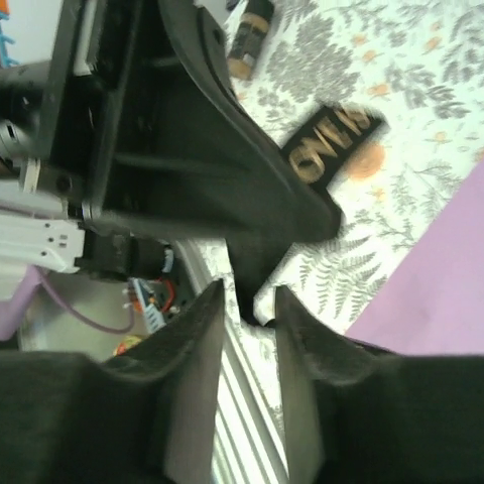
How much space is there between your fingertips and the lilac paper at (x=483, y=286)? about 23.0 centimeters
